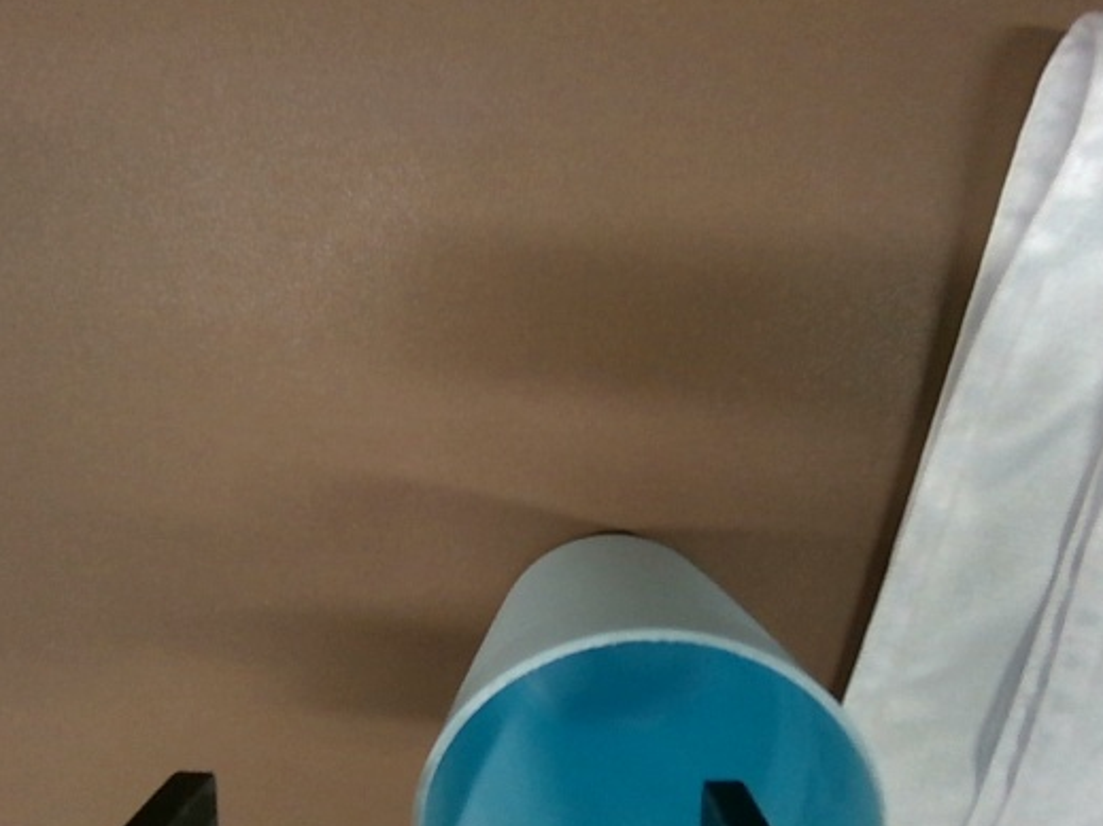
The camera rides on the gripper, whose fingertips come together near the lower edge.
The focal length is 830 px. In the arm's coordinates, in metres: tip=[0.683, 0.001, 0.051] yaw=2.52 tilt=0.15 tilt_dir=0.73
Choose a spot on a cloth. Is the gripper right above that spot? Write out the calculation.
Cloth: pixel (1019, 693)
Spot straight below the gripper: (460, 817)
Error right in the picture ~ 0.139 m
Error up in the picture ~ 0.000 m
Picture right, in the arm's axes = (cos(yaw), sin(yaw)) = (cos(2.52), sin(2.52)) = (-0.813, 0.582)
Picture up, in the arm's axes = (-sin(yaw), cos(yaw)) = (-0.582, -0.813)
Move = error right * picture right + error up * picture up = 0.139 * (-0.813, 0.582) + 0.000 * (-0.582, -0.813) = (-0.113, 0.081) m
Goal = tip + move = (0.683, 0.001) + (-0.113, 0.081) = (0.570, 0.082) m
Distance to move = sqrt((-0.113)**2 + 0.081**2) = 0.139 m
Lined up (within 0.02 m)? 0.139 >= 0.02, so no
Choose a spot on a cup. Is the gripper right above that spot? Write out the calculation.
Cup: pixel (621, 686)
Spot straight below the gripper: (460, 817)
Error right in the picture ~ 0.037 m
Error up in the picture ~ 0.002 m
Picture right, in the arm's axes = (cos(yaw), sin(yaw)) = (cos(2.52), sin(2.52)) = (-0.813, 0.582)
Picture up, in the arm's axes = (-sin(yaw), cos(yaw)) = (-0.582, -0.813)
Move = error right * picture right + error up * picture up = 0.037 * (-0.813, 0.582) + 0.002 * (-0.582, -0.813) = (-0.031, 0.020) m
Goal = tip + move = (0.683, 0.001) + (-0.031, 0.020) = (0.652, 0.021) m
Distance to move = sqrt((-0.031)**2 + 0.020**2) = 0.037 m
Lined up (within 0.02 m)? 0.037 >= 0.02, so no
